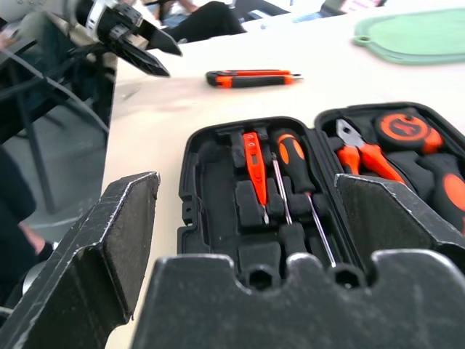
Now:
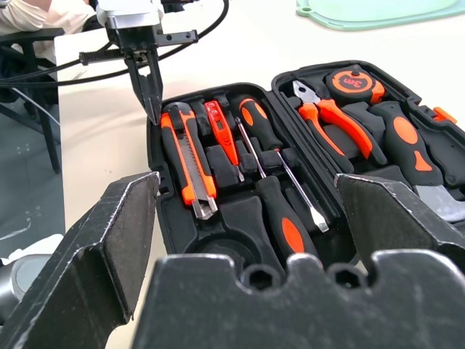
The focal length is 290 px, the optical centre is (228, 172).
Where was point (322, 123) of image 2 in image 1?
[362, 170]
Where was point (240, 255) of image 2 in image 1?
hidden
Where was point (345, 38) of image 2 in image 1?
[405, 75]
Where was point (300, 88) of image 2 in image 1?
[344, 128]
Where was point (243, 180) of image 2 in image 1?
[267, 222]
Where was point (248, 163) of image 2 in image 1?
[275, 205]
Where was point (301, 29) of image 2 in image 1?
[357, 61]
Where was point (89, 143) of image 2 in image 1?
[131, 160]
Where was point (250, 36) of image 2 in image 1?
[302, 65]
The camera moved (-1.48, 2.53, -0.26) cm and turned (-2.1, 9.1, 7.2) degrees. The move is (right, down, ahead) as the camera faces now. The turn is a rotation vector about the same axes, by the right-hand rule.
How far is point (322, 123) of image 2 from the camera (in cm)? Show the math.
Match in image 1: (362, 170)
Lens distortion: small
With the camera's turn undone = (362, 170) rotated by (2.1, -9.1, -7.2) degrees = (308, 147)
Parallax in y = 147 − 123 = 24 px
Pixels from centre = 147 − 172 = -25 px
Depth = (focal length × move down − pixels from centre × move ahead) ÷ parallax = (290 × 2.53 − (-25) × (-0.26)) ÷ 24 = (733.7 − 6.5) ÷ 24 = 727.2 ÷ 24 = 30.3 cm
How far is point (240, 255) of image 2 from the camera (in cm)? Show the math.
Match in image 1: hidden, so can't triangulate
Estimated depth ≈ 21.7 cm
